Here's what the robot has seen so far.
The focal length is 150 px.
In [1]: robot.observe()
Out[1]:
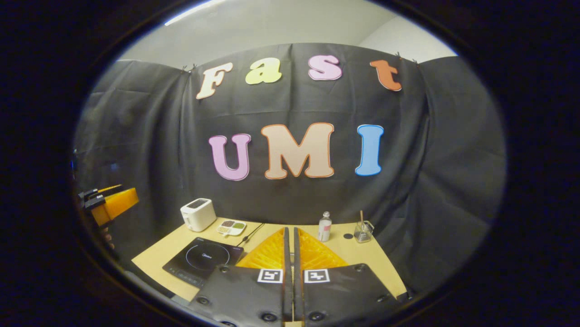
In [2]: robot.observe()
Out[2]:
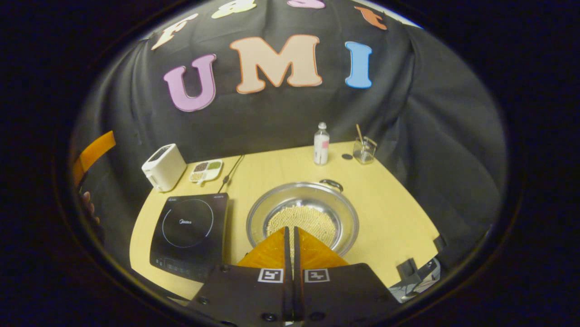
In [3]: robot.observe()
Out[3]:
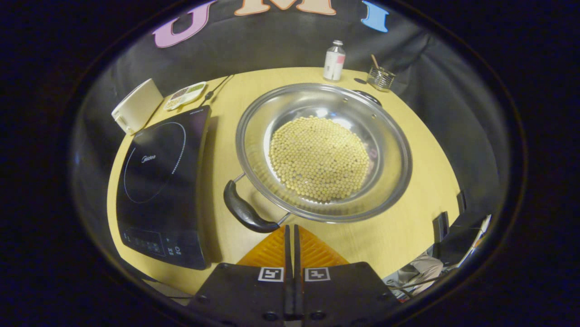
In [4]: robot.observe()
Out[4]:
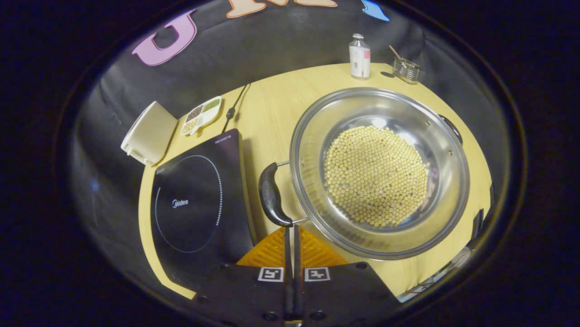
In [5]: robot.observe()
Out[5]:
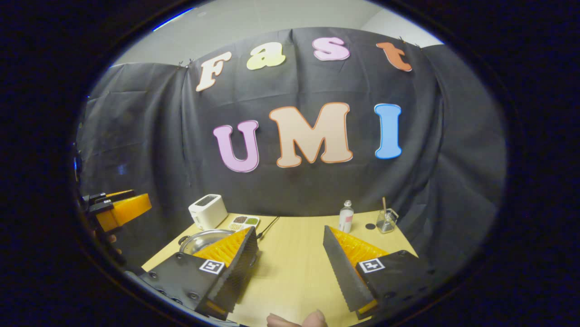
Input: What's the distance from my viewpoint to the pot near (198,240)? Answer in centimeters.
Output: 43 centimetres
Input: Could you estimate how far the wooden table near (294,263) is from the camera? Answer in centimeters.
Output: 45 centimetres
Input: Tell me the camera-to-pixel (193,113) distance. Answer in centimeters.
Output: 72 centimetres
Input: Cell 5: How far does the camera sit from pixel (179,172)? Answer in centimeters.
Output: 79 centimetres
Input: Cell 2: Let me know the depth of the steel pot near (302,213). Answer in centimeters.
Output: 42 centimetres
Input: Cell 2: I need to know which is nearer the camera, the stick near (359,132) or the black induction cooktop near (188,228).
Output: The black induction cooktop
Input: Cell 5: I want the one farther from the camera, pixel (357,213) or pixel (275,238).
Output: Pixel (357,213)
